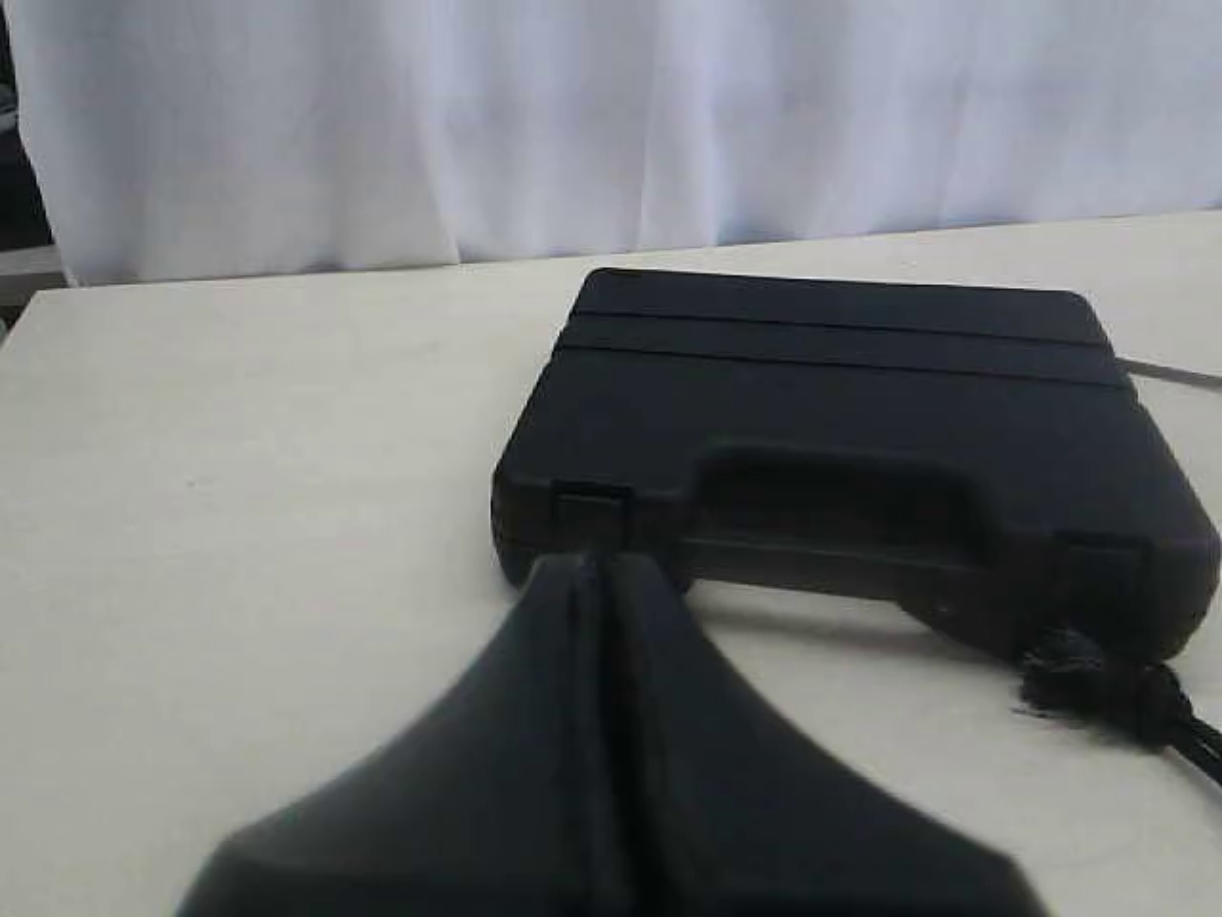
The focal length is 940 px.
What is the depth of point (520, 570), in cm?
38.9
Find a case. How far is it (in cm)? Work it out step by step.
Location: (944, 449)
Edge pixels: (506, 447), (1187, 481)
Size in the image = √((1187 - 506)² + (481 - 447)²) = 682 px
True size ≈ 25.9 cm
Depth = focal length · true size / size in the image = 940 · 25.9 / 682 = 35.7 cm
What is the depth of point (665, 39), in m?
0.626
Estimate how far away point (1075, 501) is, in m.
0.347
